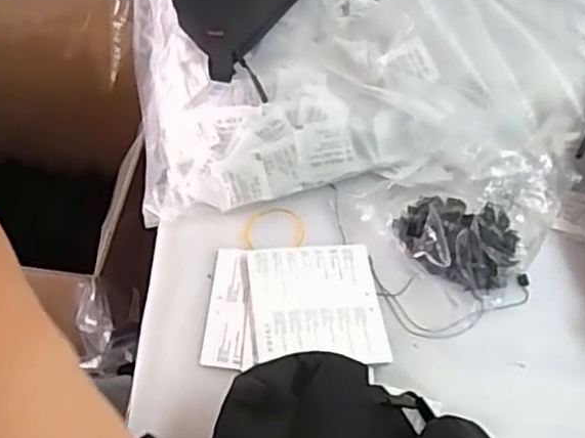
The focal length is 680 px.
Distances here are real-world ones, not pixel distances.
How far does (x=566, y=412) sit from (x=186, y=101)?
1.203 ft

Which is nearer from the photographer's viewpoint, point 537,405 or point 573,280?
point 537,405

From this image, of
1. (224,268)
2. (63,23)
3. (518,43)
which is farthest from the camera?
(63,23)

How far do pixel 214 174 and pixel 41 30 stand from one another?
0.60m

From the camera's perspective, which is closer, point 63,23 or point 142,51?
point 142,51

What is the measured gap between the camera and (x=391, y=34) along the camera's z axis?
57.4 centimetres

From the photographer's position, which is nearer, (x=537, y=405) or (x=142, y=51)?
(x=537, y=405)

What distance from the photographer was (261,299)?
1.618 ft

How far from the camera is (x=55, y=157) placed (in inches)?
48.06

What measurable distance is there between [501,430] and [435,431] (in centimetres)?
6.8

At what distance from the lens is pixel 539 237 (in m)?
0.53

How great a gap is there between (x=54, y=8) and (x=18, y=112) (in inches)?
8.29

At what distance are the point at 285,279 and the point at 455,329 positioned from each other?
0.416ft

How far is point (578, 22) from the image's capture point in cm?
69.4

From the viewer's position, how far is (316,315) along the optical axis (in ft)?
1.61

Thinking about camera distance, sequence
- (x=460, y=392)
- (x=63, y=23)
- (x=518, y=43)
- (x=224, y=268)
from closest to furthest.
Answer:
(x=460, y=392), (x=224, y=268), (x=518, y=43), (x=63, y=23)

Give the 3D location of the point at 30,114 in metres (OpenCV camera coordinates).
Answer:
(-0.441, -0.176, 1.110)

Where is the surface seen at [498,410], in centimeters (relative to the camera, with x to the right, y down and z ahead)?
(13.5, 12.8, 46.2)

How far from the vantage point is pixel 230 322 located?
1.601ft

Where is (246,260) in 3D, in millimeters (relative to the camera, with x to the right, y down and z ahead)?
(-36, 32, 518)

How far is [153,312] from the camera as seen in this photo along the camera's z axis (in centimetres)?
49.3

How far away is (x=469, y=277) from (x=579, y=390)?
0.342 feet

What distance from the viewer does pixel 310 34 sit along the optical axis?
600 mm
